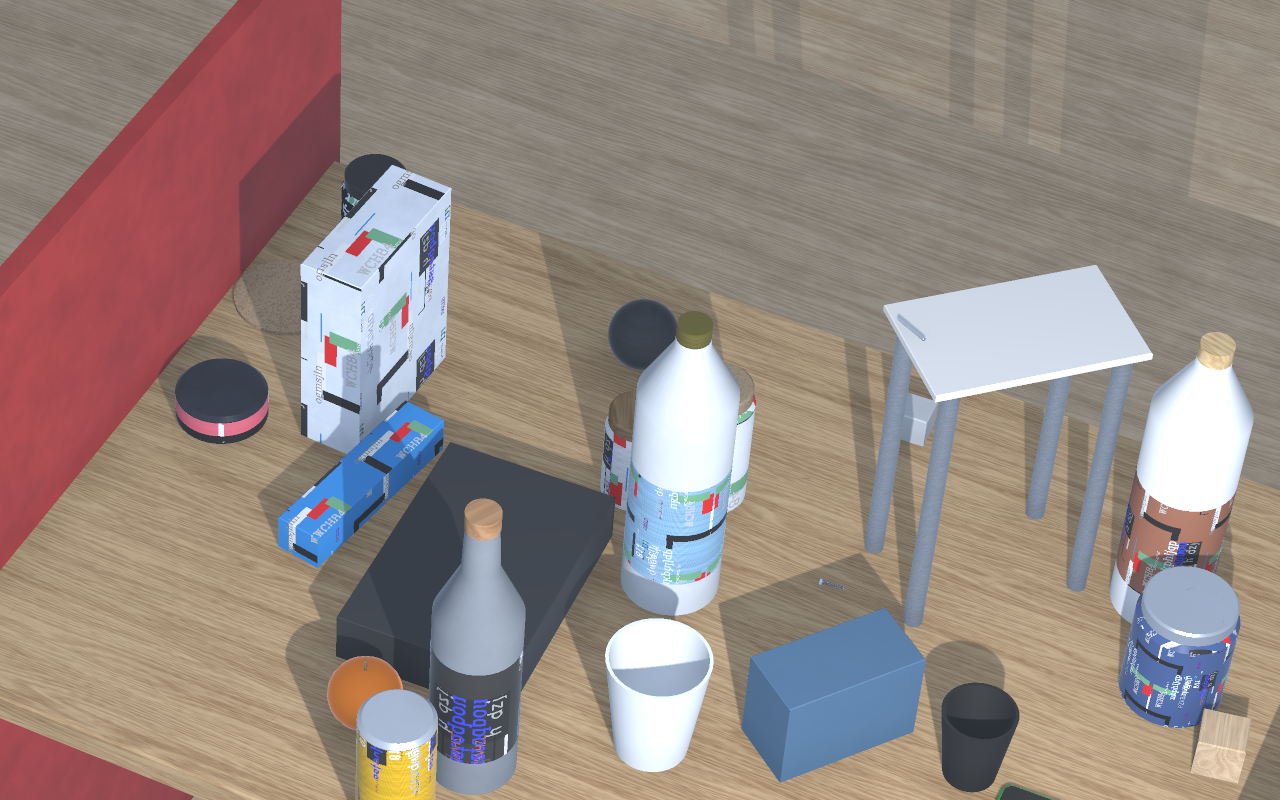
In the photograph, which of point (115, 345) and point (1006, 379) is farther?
point (115, 345)

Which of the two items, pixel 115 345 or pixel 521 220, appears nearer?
pixel 115 345

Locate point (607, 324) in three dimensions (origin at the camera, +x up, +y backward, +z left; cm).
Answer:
(7.2, -350.4, 3.1)

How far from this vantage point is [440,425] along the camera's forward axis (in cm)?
334.0

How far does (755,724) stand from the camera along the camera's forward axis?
3.116m

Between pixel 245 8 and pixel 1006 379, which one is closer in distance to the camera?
pixel 1006 379

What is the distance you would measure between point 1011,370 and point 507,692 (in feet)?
1.636

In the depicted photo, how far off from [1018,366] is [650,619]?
0.374m

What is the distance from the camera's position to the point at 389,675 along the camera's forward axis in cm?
309.4

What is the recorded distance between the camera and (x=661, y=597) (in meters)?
3.223

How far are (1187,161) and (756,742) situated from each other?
183.6 centimetres

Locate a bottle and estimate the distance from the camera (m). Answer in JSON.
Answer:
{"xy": [680, 473], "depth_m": 3.114}

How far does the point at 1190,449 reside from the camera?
10.180 ft

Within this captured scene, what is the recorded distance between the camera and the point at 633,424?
3259 millimetres

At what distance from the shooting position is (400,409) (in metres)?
3.348

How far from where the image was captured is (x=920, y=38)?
16.075ft

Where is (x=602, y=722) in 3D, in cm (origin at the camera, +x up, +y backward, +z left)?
(-27.6, -314.3, 3.2)

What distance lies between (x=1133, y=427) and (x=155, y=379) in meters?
1.427
